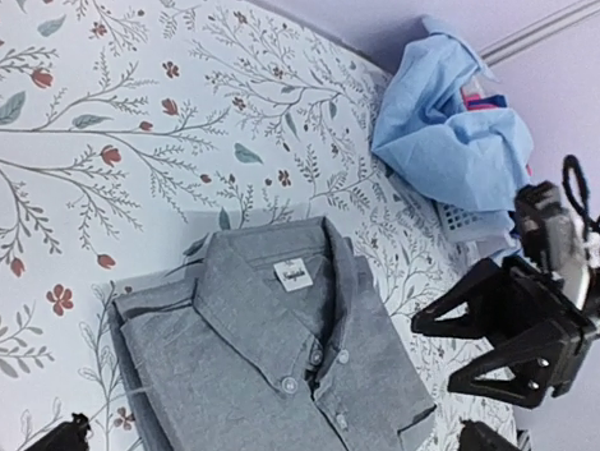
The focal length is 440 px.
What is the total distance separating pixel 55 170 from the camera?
23.9 centimetres

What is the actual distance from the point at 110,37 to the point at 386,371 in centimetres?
36.7

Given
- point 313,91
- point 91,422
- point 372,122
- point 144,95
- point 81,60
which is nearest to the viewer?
point 91,422

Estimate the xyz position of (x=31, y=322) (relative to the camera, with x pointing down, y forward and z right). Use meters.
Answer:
(0.053, 0.202, -0.146)

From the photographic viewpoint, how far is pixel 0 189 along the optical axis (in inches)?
8.21

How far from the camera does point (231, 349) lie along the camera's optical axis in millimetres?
270

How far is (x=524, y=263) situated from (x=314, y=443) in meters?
0.198

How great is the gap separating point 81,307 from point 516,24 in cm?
82.6

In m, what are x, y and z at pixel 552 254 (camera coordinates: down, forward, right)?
(0.018, 0.252, 0.164)

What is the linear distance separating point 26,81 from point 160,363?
0.664 ft

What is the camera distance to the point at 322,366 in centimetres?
31.4

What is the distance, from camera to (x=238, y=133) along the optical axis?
37.5cm

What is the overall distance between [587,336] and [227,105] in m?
0.338

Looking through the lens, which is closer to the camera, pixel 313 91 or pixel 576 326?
pixel 576 326

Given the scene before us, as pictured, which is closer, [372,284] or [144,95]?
[144,95]

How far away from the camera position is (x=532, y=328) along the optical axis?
245 mm

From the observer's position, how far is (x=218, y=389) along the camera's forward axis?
251 mm

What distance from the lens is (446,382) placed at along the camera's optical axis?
0.520 meters

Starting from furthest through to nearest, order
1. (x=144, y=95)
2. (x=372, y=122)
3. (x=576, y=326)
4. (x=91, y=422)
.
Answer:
(x=372, y=122)
(x=144, y=95)
(x=576, y=326)
(x=91, y=422)

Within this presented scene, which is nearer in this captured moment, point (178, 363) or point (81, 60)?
point (178, 363)

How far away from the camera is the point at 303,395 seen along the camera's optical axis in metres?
0.296

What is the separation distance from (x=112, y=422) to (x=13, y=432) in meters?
0.060

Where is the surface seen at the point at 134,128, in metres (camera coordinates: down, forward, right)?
(-0.071, 0.294, -0.119)
